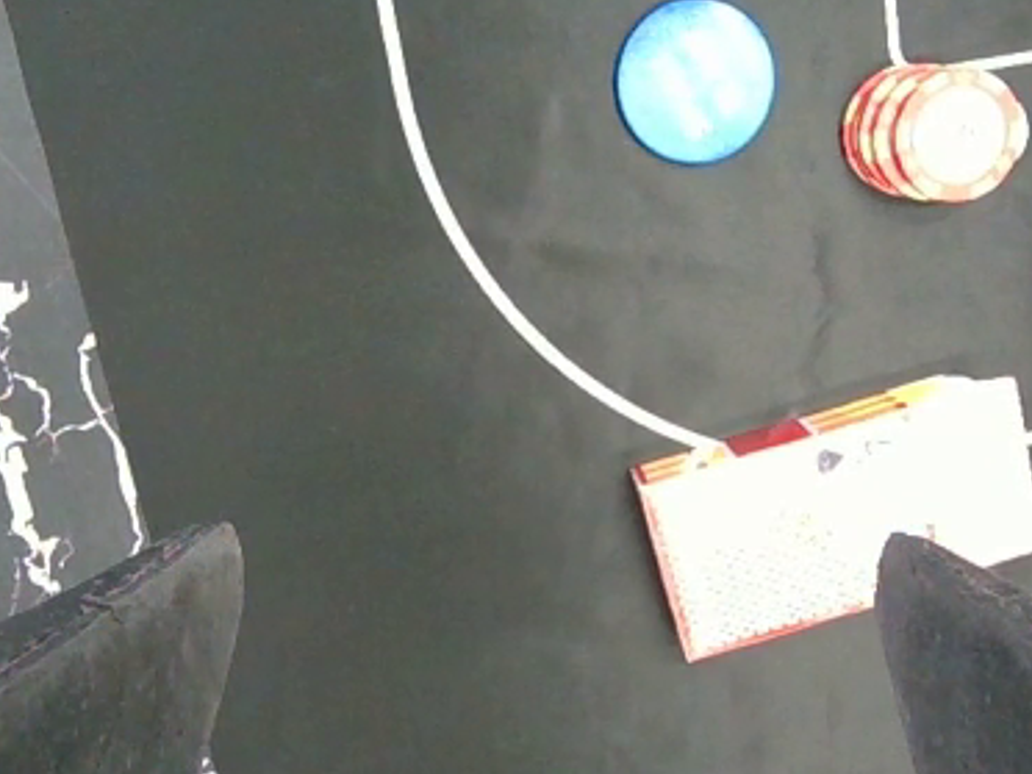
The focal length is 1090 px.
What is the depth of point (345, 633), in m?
0.372
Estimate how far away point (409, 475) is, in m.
0.360
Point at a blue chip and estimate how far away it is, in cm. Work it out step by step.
Pixel: (692, 67)
Edge pixels: (617, 80), (772, 80)
Apparent size = 772 - 617 = 155 px
True size: about 4.8 cm
Distance = focal length * true size / apparent size = 1090 * 4.8 / 155 = 33.8 cm
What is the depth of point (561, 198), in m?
0.341
